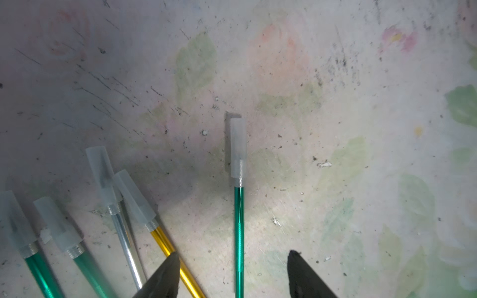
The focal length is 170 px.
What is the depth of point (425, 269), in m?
0.151
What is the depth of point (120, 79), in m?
0.115
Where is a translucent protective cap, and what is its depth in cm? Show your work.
Position in the image: (67, 238)
Edge pixels: (41, 198), (72, 247)
Size in pixels = √((72 - 41)² + (247 - 198)²) = 58 px
Actual size ≈ 4.0 cm
Distance = focal length × actual size / size in pixels = 170 × 4.0 / 58 = 11.7 cm
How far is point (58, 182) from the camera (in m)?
0.121
